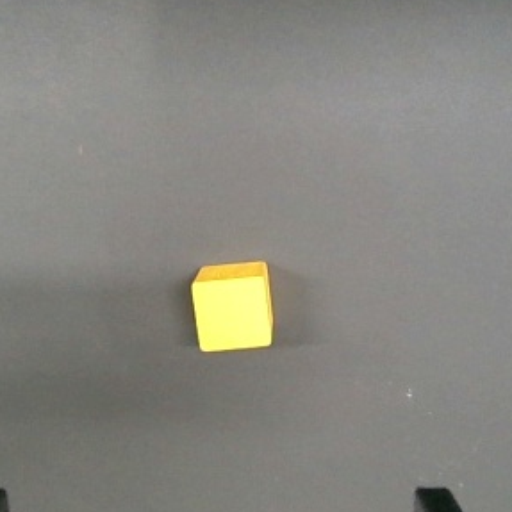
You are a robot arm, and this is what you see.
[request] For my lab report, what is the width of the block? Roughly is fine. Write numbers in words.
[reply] Five centimetres
